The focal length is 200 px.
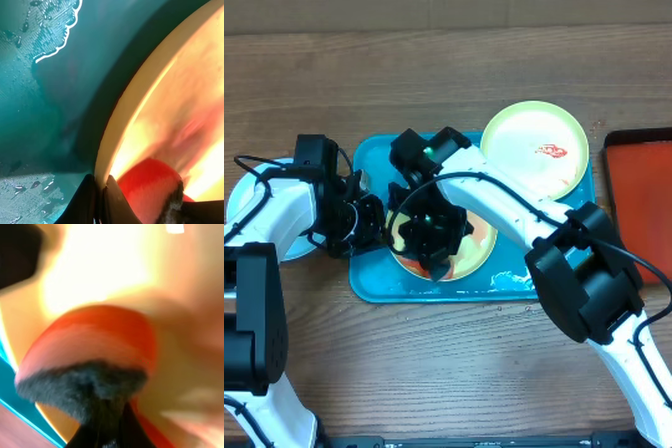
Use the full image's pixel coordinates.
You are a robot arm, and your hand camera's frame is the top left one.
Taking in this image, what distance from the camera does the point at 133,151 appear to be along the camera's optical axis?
11.1 centimetres

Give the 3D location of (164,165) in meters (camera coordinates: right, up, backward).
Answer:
(0.030, -0.032, -0.121)

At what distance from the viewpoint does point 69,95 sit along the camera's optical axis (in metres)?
0.079

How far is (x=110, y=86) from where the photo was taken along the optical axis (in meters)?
0.088

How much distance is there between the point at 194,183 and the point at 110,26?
0.479 feet

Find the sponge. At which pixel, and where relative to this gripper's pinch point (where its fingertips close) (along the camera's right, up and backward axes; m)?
(151,183), offset (0.029, -0.005, -0.019)

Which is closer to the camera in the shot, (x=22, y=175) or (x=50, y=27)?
(x=50, y=27)

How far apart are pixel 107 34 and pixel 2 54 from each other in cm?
3.8

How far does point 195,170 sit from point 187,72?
0.293ft

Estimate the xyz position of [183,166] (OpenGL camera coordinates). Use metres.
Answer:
(0.052, -0.039, -0.150)

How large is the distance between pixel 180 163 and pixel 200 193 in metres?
0.058

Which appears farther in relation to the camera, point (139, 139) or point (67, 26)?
point (139, 139)

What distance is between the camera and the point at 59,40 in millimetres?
68

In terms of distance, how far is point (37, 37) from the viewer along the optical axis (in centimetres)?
6.3

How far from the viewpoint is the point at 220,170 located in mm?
181

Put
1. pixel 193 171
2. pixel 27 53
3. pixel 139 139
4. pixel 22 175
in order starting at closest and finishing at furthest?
pixel 27 53, pixel 22 175, pixel 139 139, pixel 193 171

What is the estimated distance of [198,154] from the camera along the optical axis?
153 mm

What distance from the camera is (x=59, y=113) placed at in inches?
3.18
